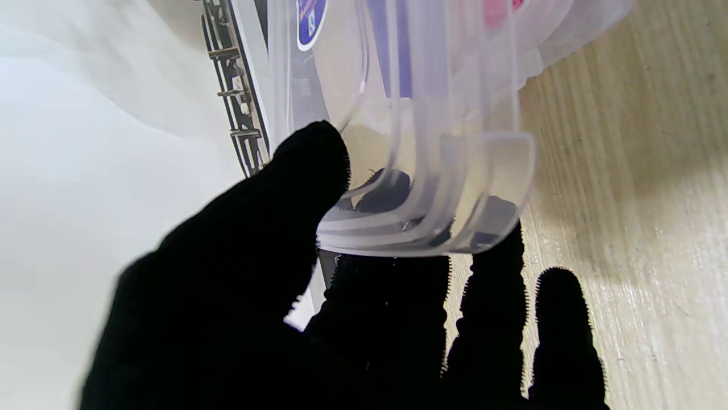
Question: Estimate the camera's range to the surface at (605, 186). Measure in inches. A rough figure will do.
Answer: About 5in

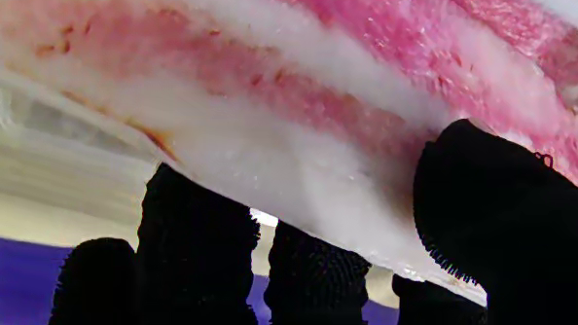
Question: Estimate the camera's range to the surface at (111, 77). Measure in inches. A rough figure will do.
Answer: About 4in

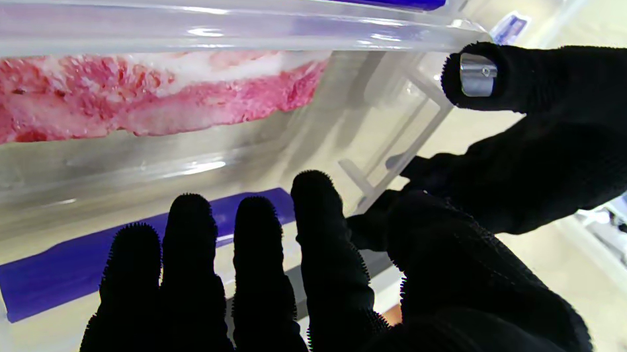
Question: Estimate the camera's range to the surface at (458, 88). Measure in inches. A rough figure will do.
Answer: About 5in

